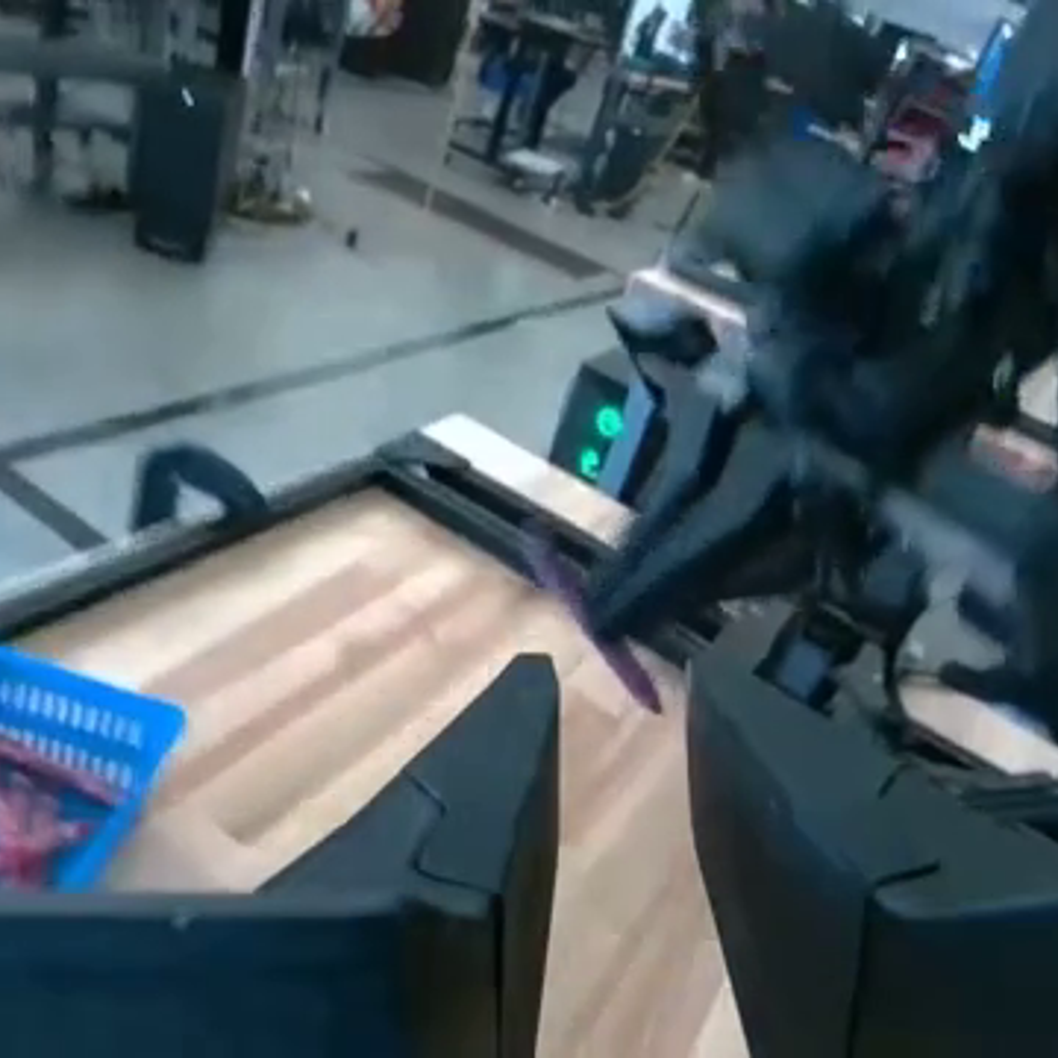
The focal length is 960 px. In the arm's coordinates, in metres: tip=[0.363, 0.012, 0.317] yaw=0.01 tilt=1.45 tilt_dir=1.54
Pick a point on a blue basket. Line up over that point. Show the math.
Blue basket: at (95, 724)
Where the gripper would land: below the image
Gap right in the image ≈ -0.141 m
Gap up in the image ≈ 0.266 m
Image right, in the arm's axes = (cos(yaw), sin(yaw)) = (cos(0.01), sin(0.01)) = (1.000, 0.010)
Image up, in the arm's axes = (-sin(yaw), cos(yaw)) = (-0.010, 1.000)
Move = gap right × image right + gap up × image up = -0.141 × (1.000, 0.010) + 0.266 × (-0.010, 1.000) = (-0.144, 0.265) m
Target = tip + move = (0.363, 0.012) + (-0.144, 0.265) = (0.219, 0.277) m
Length of the move = √((-0.144)² + 0.265²) = 0.302 m
Lined up already (within 0.02 m)? 0.302 ≥ 0.02, so no
